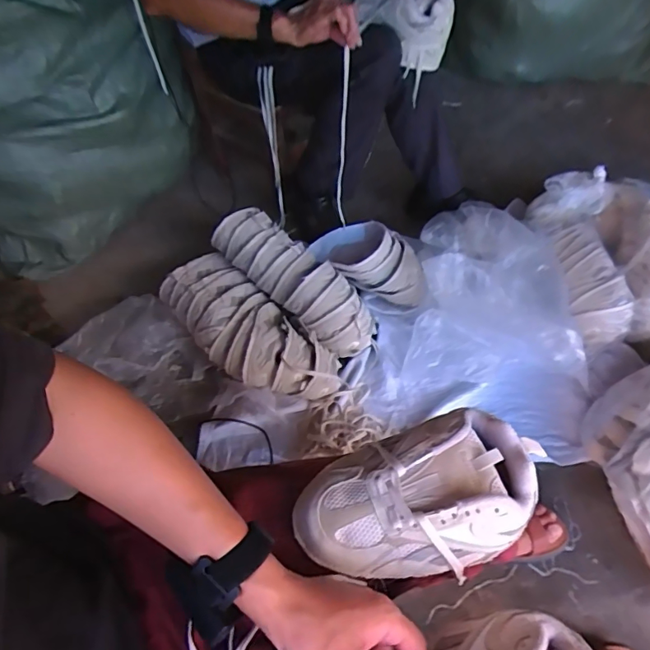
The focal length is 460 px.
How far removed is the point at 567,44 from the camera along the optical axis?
134.4cm

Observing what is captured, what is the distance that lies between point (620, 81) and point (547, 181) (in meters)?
0.78

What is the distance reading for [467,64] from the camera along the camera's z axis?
1.36 m

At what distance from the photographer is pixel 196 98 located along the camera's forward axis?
1.06m

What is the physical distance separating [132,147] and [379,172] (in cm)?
60.1

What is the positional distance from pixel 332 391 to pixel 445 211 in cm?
53.2

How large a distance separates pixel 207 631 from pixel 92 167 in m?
0.97

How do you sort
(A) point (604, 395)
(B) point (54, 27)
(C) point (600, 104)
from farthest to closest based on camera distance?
(C) point (600, 104) > (A) point (604, 395) > (B) point (54, 27)

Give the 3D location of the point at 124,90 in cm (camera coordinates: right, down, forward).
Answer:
(-40.8, -47.9, 94.7)

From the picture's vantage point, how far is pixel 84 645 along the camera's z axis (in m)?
0.33

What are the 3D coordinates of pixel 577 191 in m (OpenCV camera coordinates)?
(0.582, -0.308, 1.072)

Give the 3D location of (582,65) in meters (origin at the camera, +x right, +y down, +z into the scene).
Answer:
(0.788, -0.793, 1.419)

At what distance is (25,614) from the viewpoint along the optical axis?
32.1 cm

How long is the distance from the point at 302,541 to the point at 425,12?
2.729ft

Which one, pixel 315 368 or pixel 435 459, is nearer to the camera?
pixel 435 459

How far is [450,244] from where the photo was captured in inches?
39.08

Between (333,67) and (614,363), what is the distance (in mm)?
823

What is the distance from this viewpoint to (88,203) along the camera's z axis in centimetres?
105.8

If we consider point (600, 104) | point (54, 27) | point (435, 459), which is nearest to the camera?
point (435, 459)

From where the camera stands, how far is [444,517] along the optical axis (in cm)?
38.4

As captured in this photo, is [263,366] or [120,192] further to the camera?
[120,192]

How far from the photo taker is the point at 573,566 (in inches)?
31.55

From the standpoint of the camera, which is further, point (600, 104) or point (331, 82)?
point (600, 104)
